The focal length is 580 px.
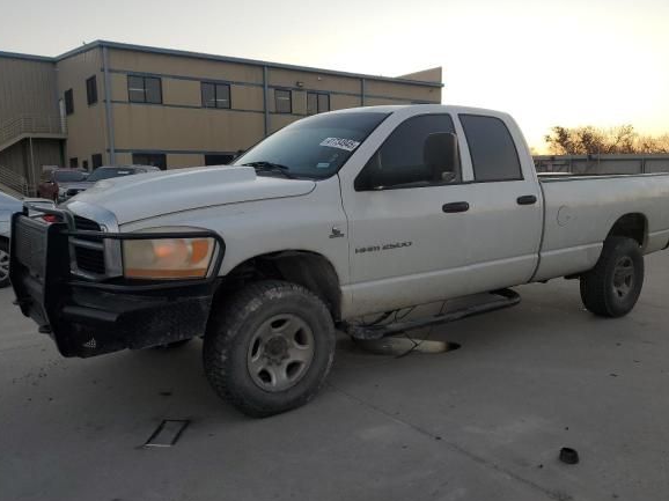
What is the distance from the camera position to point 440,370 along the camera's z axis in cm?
449

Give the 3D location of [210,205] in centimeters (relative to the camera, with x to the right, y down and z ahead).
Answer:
(-72, -26, 337)

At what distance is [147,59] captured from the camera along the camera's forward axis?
27.3 metres

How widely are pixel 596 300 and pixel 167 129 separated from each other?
25.9m

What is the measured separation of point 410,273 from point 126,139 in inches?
1019

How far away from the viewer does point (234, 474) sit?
119 inches

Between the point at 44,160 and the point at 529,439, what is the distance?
32.6 metres

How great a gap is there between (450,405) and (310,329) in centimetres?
105

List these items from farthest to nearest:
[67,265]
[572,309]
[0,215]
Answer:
[0,215] → [572,309] → [67,265]

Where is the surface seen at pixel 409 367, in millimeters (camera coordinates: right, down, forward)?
(588, 921, 4582)

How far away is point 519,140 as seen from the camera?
5.01 meters

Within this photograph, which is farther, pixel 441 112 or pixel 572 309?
pixel 572 309

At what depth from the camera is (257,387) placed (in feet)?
11.6

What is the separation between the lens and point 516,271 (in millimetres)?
4926

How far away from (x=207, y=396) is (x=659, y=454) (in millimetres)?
2803

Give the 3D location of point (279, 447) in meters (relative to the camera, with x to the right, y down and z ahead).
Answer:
(-0.31, 1.11, 3.29)

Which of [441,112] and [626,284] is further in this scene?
[626,284]

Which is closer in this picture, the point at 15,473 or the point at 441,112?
the point at 15,473

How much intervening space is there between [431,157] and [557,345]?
7.27 feet

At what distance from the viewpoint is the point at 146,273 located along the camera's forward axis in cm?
319

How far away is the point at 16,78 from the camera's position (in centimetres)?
2976

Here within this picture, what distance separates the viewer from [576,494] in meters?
2.77

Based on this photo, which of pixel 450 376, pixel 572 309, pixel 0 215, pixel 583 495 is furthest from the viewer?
pixel 0 215
